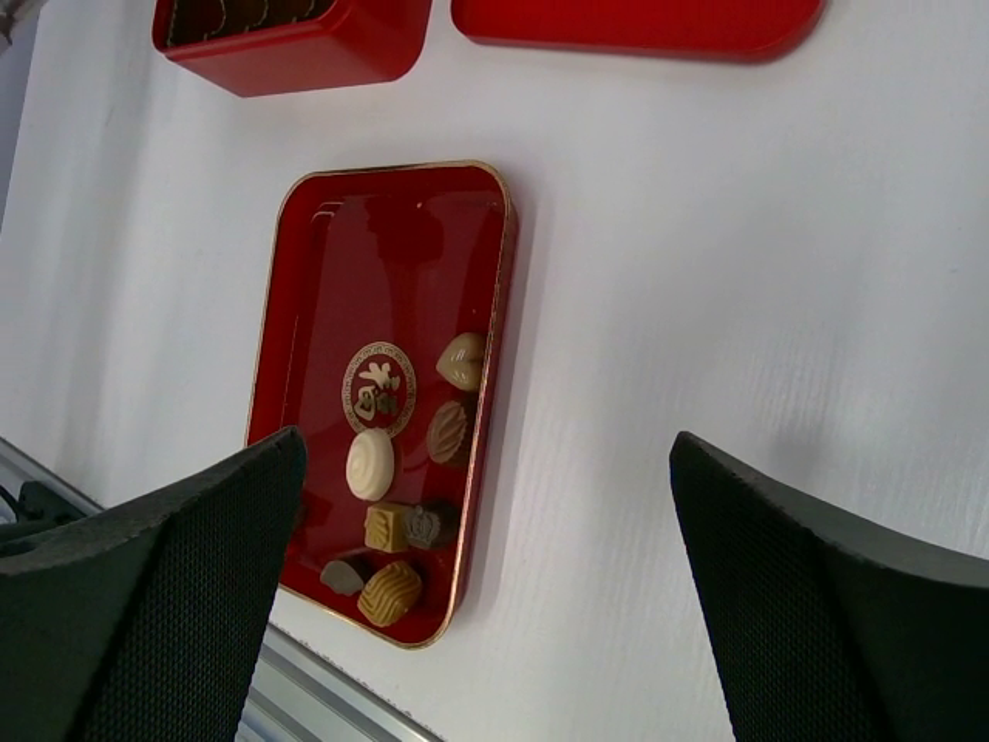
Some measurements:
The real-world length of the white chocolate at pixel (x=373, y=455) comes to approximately 1.5 inches.
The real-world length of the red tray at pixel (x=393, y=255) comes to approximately 9.3 inches.
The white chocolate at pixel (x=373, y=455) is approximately 1.0 inches in width.
